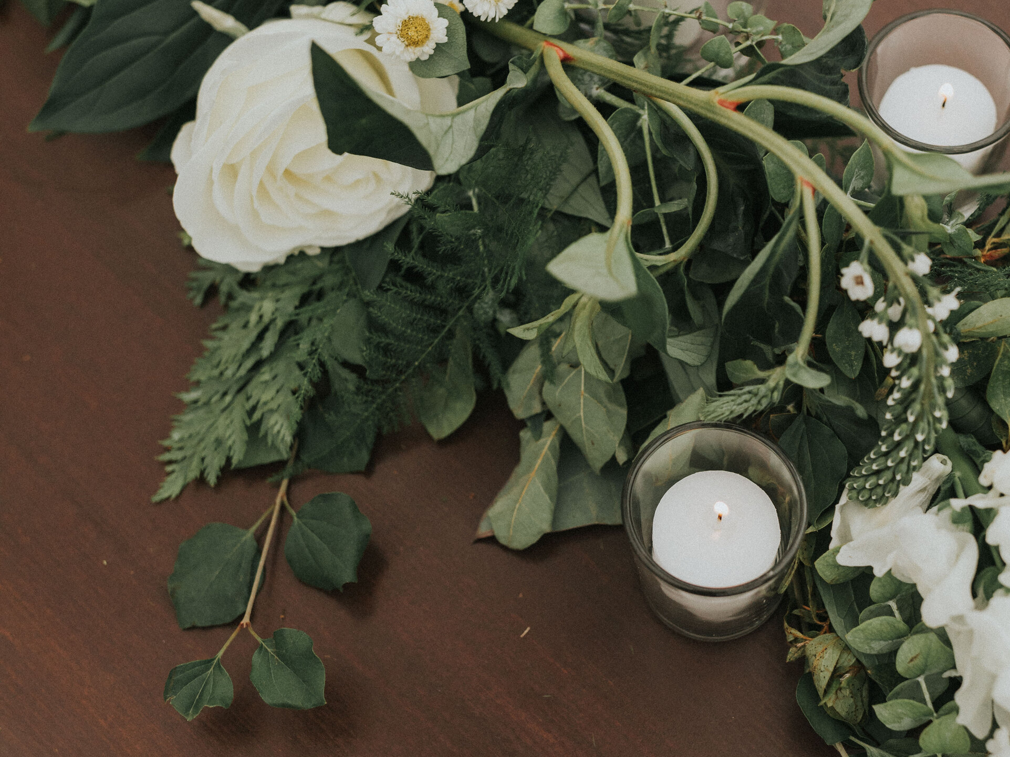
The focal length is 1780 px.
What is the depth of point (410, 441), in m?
0.627
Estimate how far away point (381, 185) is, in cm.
58.0
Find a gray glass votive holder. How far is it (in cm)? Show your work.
Pixel: (713, 460)
Endpoints: (709, 426), (715, 643)
Apparent size = √((715 - 709)² + (643 - 426)²) = 217 px
Actual size ≈ 6.9 cm
Distance = focal length · actual size / apparent size = 1780 · 6.9 / 217 = 56.6 cm
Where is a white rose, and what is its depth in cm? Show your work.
Pixel: (286, 147)
Endpoints: (197, 253), (373, 48)
Apparent size = √((373 - 197)² + (253 - 48)²) = 270 px
Actual size ≈ 8.8 cm
Distance = focal length · actual size / apparent size = 1780 · 8.8 / 270 = 58.0 cm
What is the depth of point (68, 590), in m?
0.612
